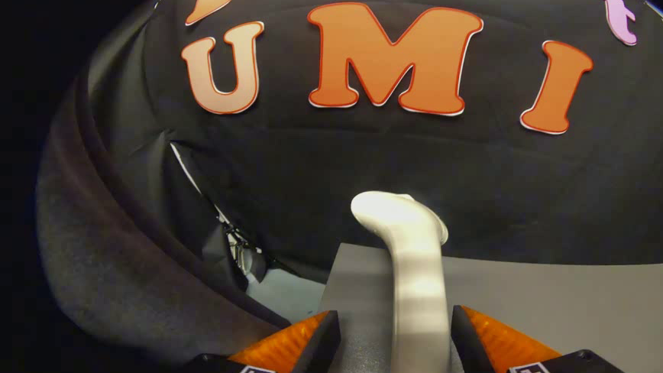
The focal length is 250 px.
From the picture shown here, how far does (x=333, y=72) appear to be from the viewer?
1.603 feet

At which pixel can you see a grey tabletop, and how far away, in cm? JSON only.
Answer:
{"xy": [574, 306], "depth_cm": 12.0}

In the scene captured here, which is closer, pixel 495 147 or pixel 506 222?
pixel 495 147

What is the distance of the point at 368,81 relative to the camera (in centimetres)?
48.3

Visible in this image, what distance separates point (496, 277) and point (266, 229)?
0.87 meters

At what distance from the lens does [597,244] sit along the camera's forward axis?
0.52 m

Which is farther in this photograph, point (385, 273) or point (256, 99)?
point (256, 99)

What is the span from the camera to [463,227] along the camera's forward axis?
67.5cm

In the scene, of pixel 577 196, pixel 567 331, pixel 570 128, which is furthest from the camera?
pixel 577 196

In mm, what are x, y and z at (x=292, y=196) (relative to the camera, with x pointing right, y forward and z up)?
(-123, 772, -31)

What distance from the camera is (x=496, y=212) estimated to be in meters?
0.60

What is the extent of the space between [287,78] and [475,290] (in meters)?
0.58

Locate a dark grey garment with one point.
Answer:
(108,274)

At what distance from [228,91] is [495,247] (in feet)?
3.26

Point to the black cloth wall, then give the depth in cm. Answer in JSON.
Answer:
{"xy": [513, 183], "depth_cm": 52.5}

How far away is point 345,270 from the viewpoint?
0.680 feet

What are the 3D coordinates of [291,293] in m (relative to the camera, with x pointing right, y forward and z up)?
(-0.188, 0.939, -0.490)

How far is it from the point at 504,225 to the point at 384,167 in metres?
0.43

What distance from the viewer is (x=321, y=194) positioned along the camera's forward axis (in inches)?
28.89

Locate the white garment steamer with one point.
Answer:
(417, 329)

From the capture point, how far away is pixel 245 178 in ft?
2.55
